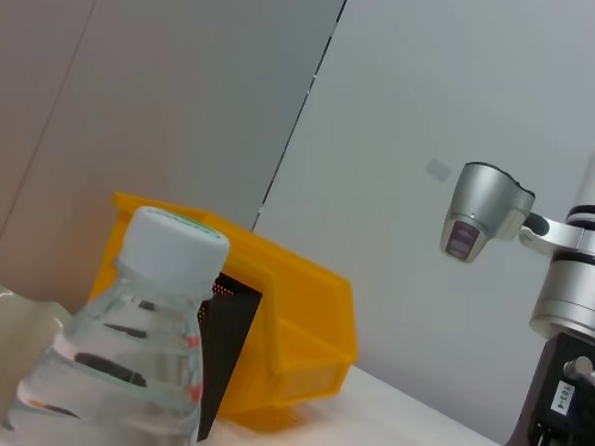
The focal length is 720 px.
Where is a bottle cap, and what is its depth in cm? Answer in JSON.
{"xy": [169, 249], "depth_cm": 21.1}
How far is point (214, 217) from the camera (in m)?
0.728
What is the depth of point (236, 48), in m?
0.790
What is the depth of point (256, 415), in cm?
59.1
